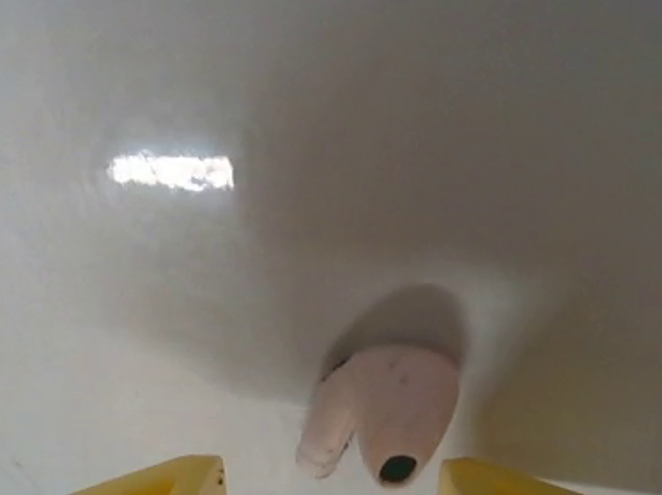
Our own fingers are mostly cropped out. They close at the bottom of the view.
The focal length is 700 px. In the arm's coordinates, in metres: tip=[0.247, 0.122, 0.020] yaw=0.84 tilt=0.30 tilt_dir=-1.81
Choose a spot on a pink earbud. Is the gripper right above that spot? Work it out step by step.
Pink earbud: pixel (390, 398)
Going straight down, the gripper lands at: (339, 466)
Gap right in the picture ≈ 0.007 m
Gap up in the picture ≈ 0.019 m
Picture right, in the arm's axes = (cos(yaw), sin(yaw)) = (cos(0.84), sin(0.84)) = (0.667, 0.745)
Picture up, in the arm's axes = (-sin(yaw), cos(yaw)) = (-0.745, 0.667)
Move = gap right × picture right + gap up × picture up = 0.007 × (0.667, 0.745) + 0.019 × (-0.745, 0.667) = (-0.009, 0.018) m
Goal = tip + move = (0.247, 0.122) + (-0.009, 0.018) = (0.238, 0.140) m
Distance to move = √((-0.009)² + 0.018²) = 0.02012 m
Lined up (within 0.02 m)? 0.02012 ≥ 0.02, so no
